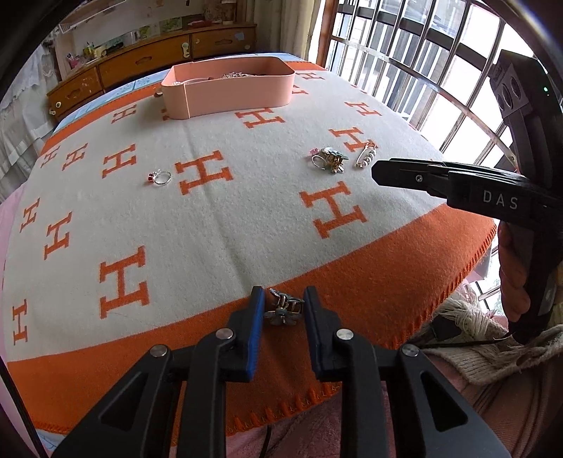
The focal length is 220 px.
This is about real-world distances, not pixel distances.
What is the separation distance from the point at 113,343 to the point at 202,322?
7.0 centimetres

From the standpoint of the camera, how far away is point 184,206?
157 millimetres

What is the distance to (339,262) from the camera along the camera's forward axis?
0.476ft

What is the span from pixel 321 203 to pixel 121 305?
0.170 m

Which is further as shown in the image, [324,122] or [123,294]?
[324,122]

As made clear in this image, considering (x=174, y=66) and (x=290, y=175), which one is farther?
(x=174, y=66)

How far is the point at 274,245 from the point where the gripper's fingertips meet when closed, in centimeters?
3.5

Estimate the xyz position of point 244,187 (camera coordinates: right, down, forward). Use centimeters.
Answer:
(-2.9, -4.2, 17.1)

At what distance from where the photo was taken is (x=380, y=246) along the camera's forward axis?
0.508 feet

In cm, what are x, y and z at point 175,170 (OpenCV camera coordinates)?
(-9.6, -6.3, 17.5)

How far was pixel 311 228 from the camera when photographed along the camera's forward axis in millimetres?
157

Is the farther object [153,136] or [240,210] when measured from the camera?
[153,136]

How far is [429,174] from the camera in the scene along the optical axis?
10.7 centimetres

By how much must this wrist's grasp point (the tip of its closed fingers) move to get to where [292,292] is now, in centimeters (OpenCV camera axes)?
(0.8, -0.2, 0.2)

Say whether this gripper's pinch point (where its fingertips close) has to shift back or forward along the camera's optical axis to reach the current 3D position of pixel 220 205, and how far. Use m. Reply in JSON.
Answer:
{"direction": "forward", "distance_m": 0.029}

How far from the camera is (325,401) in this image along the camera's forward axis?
0.100m

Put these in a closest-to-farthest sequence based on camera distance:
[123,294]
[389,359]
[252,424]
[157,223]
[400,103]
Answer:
[389,359], [252,424], [123,294], [157,223], [400,103]

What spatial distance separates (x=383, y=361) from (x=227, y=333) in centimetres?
6.1

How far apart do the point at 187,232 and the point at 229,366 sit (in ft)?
0.351

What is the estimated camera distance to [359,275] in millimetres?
142

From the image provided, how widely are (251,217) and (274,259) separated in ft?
0.122

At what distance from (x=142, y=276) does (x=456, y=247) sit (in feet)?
0.901

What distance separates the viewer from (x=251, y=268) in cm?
13.8

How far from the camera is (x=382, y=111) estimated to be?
288 mm

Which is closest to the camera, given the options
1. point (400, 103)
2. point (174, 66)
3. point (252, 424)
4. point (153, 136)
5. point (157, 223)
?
point (252, 424)

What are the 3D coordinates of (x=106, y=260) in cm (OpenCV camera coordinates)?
(-13.4, 1.7, 12.7)

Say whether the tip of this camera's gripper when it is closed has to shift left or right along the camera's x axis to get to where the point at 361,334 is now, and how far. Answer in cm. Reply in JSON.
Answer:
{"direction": "right", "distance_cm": 5.2}
